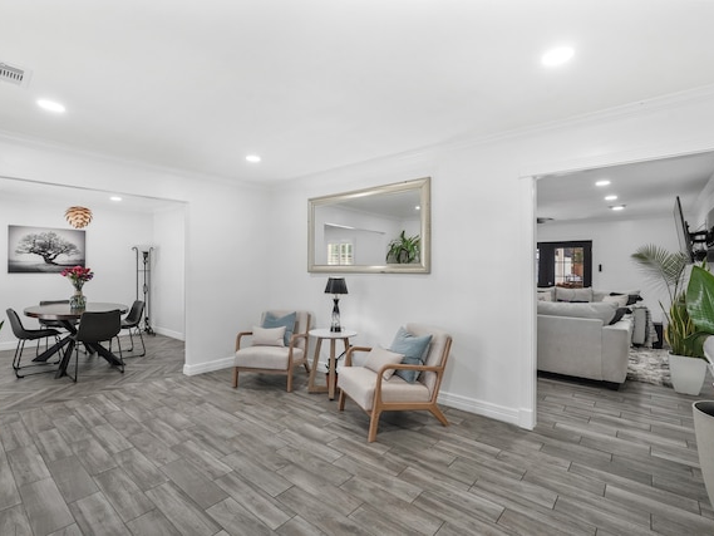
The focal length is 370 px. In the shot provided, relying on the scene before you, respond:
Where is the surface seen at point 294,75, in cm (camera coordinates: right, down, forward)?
(-40, -122, 232)

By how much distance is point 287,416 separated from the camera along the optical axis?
3392 millimetres

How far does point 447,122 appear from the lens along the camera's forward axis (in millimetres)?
3090

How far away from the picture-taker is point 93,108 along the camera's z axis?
2.74 metres

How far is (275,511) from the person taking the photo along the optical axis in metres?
2.07

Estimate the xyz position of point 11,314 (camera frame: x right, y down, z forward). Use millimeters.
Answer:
(-4466, 600, 4614)

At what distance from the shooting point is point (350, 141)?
3.52m

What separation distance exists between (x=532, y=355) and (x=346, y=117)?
2537mm

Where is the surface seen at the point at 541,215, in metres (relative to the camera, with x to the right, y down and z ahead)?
(3.94, -1.13, 7.97)

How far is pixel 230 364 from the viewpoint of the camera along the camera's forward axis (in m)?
5.05

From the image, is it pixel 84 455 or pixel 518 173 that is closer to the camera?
pixel 84 455

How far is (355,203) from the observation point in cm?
444

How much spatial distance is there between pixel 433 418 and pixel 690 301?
82.3 inches

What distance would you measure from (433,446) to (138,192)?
4.04 meters

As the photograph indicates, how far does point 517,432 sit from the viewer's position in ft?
10.2

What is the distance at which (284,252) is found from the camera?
17.3 ft

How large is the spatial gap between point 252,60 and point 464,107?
158 centimetres

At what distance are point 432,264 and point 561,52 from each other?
210 centimetres

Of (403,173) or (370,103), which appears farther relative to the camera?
(403,173)

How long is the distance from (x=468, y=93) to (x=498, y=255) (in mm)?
1440

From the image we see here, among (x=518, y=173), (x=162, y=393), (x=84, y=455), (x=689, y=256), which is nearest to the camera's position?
(x=84, y=455)

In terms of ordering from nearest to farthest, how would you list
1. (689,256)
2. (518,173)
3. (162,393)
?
1. (518,173)
2. (162,393)
3. (689,256)
